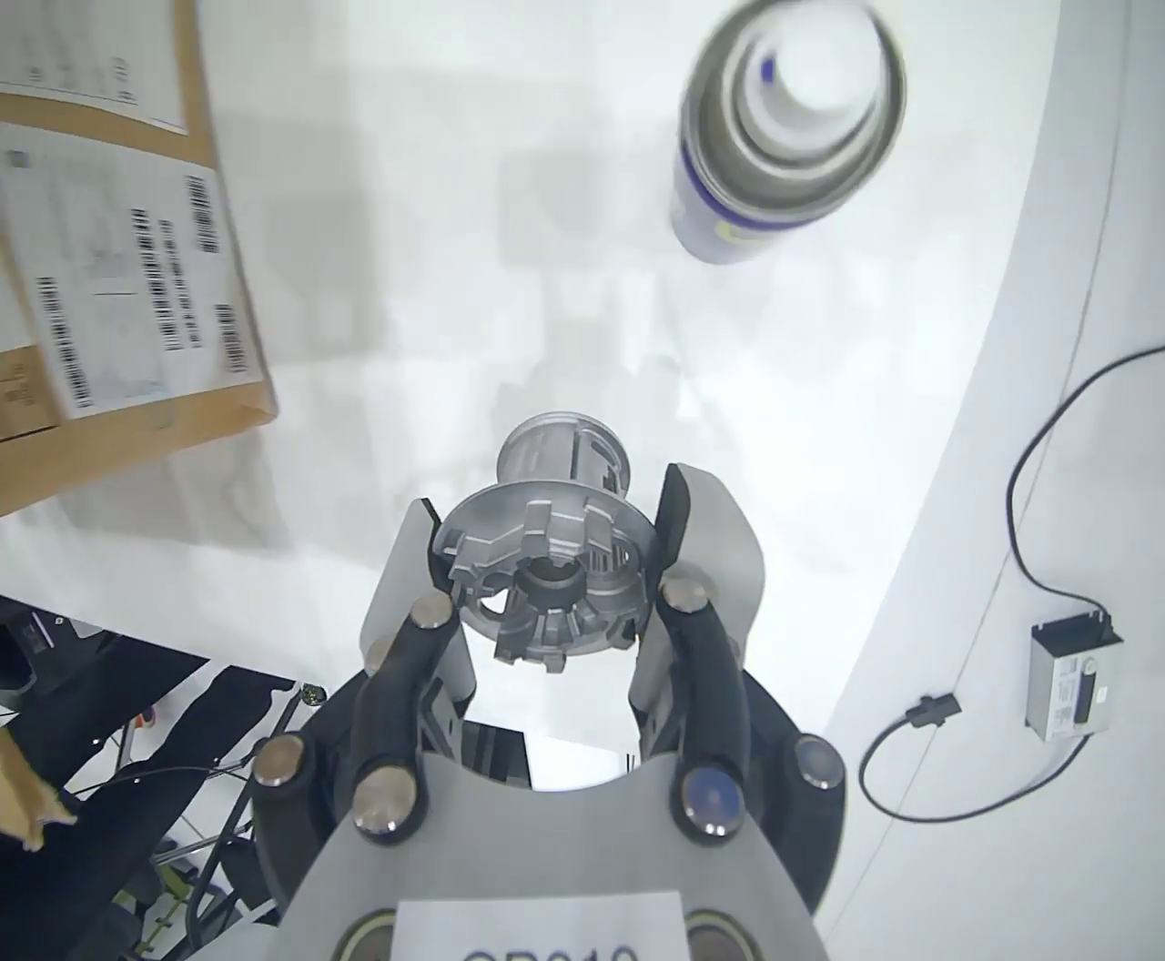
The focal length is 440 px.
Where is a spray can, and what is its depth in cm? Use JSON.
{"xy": [795, 101], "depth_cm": 7.4}
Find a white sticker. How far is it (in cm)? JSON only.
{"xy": [119, 238], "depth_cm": 15.7}
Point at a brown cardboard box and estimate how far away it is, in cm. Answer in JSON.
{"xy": [127, 335], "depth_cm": 16.4}
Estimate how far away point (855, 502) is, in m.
0.202
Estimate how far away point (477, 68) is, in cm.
16.5
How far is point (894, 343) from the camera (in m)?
0.174
